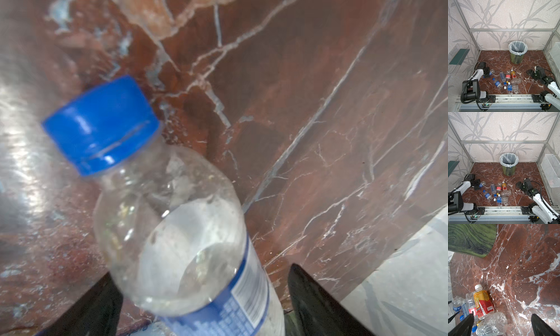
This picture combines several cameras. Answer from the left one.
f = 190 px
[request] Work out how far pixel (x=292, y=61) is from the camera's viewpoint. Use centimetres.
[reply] Looks like 9.4cm.
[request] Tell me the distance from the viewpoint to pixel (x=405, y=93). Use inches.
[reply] Roughly 5.7in from the viewpoint.
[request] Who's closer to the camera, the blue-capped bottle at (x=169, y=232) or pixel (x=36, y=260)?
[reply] Closer: the blue-capped bottle at (x=169, y=232)
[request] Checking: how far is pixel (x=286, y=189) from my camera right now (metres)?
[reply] It's 0.151m away.
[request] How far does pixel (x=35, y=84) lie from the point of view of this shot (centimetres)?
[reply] I'd say 5.8cm.
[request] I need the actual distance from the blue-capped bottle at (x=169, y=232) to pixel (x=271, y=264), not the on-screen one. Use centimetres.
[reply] 19.5cm or so.
